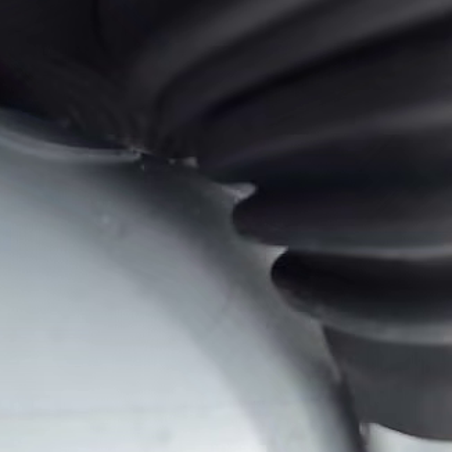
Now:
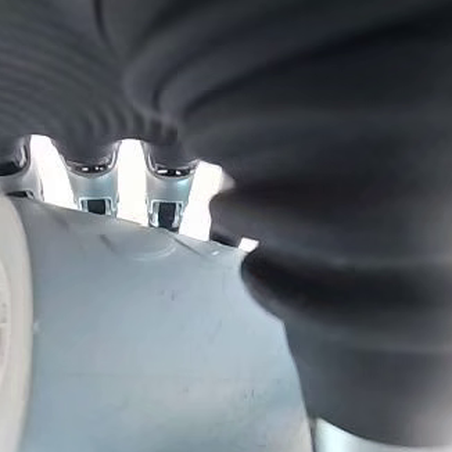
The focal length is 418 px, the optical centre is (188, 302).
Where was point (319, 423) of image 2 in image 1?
on the gripper
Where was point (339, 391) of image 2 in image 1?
on the gripper
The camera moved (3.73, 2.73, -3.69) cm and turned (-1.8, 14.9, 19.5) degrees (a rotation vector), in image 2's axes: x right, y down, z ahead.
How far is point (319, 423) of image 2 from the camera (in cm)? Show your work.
In image 1: it moves with the camera, so can't triangulate
Depth by eye ≈ 7.1 cm
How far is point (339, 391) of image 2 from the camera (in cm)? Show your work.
In image 1: it moves with the camera, so can't triangulate
Depth by eye ≈ 6.4 cm
